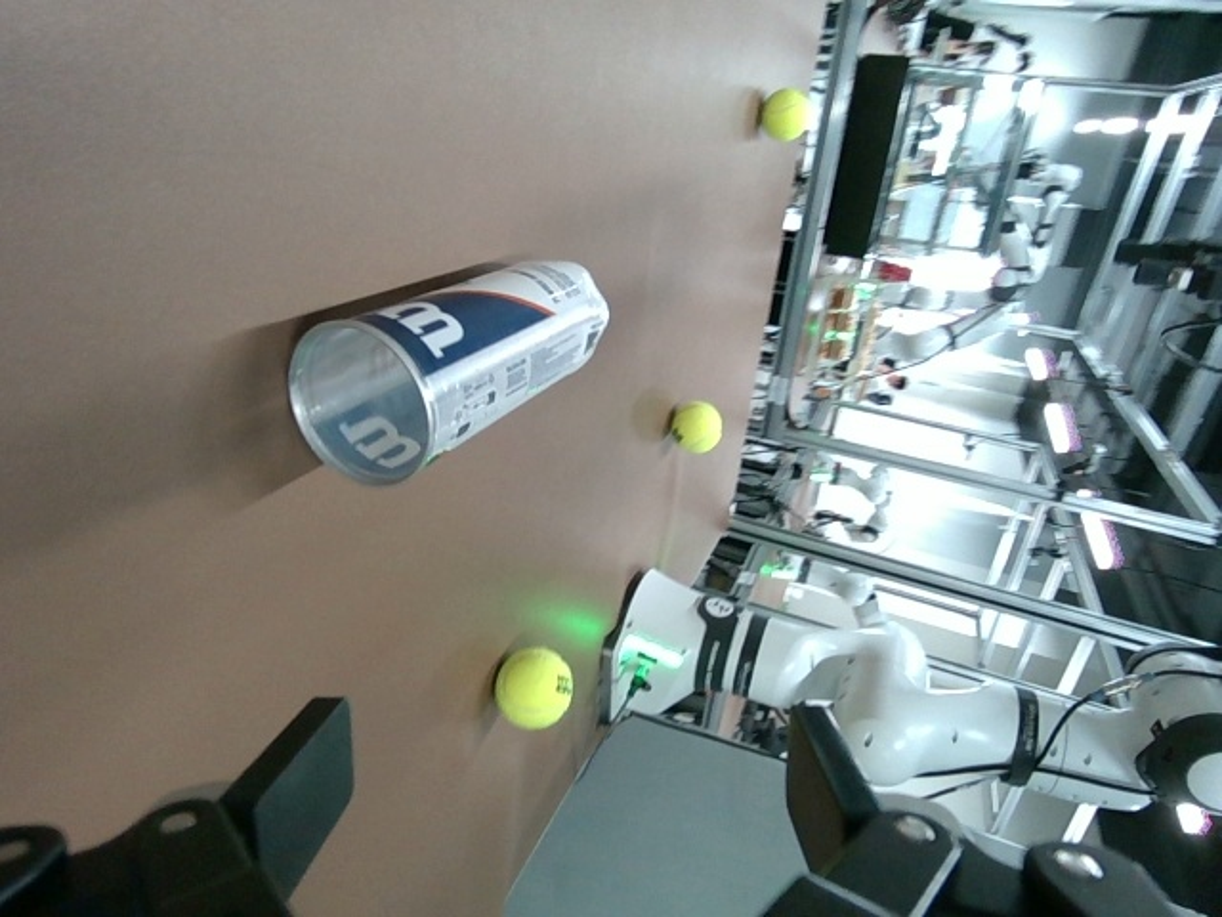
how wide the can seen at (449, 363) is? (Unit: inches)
Best guess: 2.9 inches.
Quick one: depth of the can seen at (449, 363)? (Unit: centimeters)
Looks like 33.7 centimeters.
